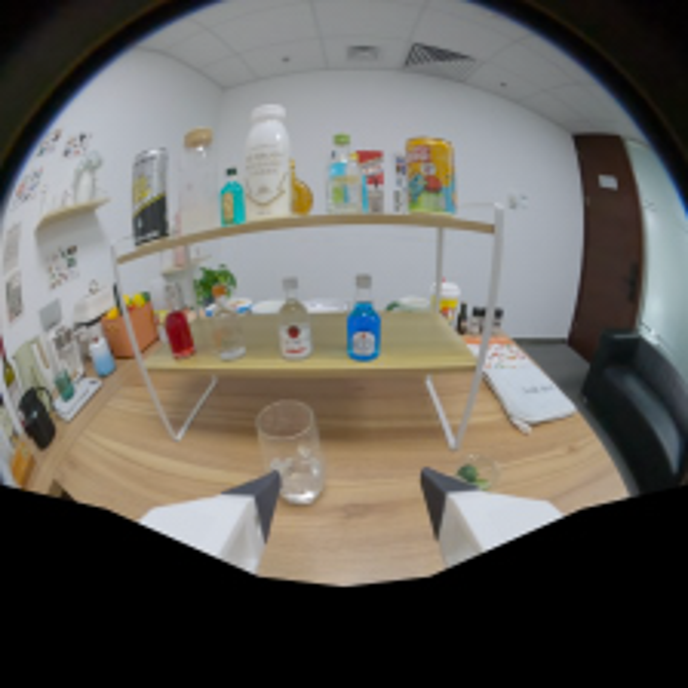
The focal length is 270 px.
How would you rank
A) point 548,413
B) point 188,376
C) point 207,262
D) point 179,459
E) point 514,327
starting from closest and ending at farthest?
point 179,459, point 548,413, point 188,376, point 207,262, point 514,327

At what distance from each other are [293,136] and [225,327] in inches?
80.21

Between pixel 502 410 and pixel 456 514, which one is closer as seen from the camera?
pixel 456 514

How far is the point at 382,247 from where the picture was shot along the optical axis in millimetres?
1958

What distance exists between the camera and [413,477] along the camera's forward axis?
33.8 cm

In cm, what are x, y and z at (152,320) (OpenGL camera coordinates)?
(-65.9, 8.6, -74.6)

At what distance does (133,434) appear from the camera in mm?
387

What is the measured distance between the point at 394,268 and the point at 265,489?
2.09m

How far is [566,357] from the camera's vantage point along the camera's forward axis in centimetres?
197.7

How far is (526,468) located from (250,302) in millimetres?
776

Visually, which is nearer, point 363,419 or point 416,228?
point 363,419

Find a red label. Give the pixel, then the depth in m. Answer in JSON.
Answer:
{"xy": [293, 330], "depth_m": 0.308}

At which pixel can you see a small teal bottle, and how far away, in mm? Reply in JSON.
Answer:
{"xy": [231, 201], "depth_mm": 334}

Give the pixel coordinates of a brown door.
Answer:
[606,231]

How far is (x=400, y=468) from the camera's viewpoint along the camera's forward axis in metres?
0.36

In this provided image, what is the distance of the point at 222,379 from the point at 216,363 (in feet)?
0.94

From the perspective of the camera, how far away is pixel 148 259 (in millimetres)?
1108

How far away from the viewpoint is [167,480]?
311mm

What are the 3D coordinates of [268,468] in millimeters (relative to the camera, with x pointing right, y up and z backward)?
(-85, -139, -274)

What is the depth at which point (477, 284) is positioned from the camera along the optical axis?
2.05 meters

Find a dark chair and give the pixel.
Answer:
[637,403]

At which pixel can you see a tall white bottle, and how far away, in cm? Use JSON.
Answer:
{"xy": [268, 161], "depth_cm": 22.0}

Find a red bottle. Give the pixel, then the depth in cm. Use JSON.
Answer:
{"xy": [179, 333], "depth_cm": 32.2}
